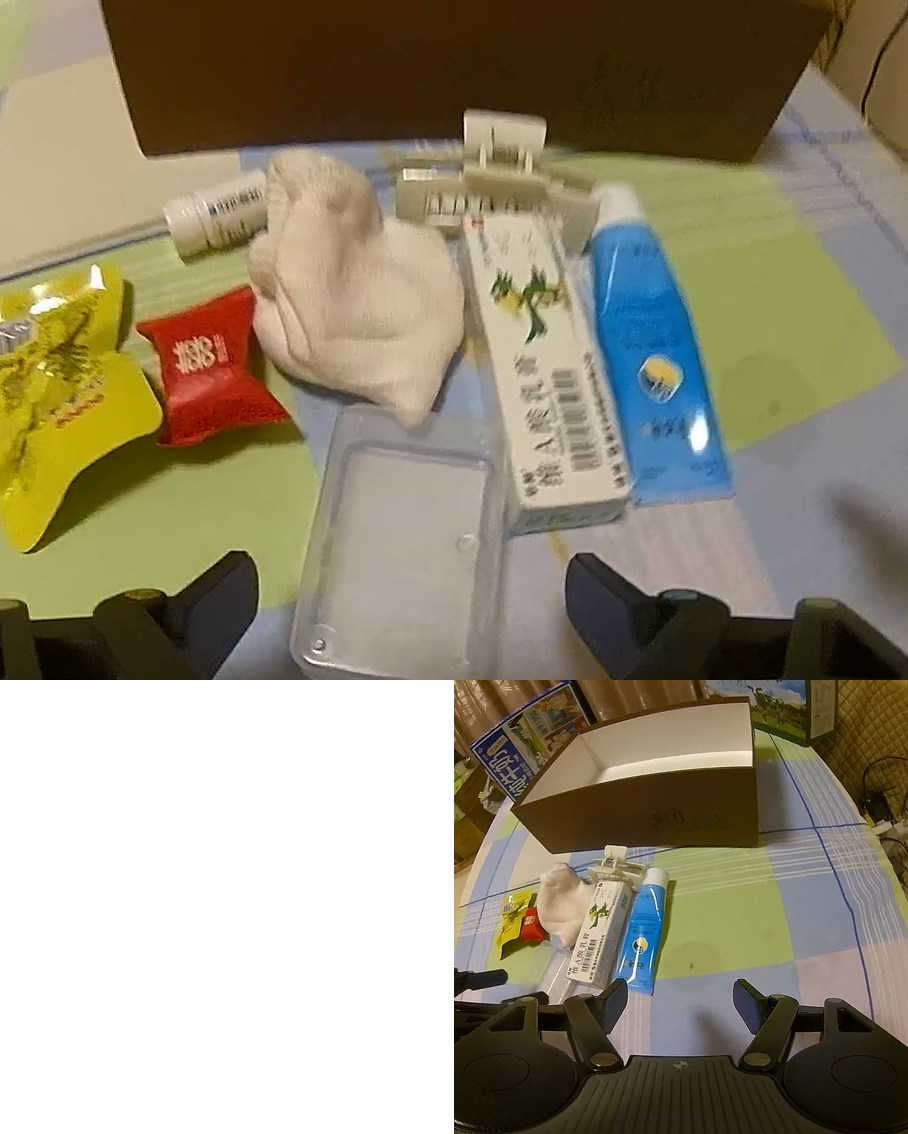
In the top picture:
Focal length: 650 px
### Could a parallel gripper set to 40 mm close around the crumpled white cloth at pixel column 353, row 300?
nope

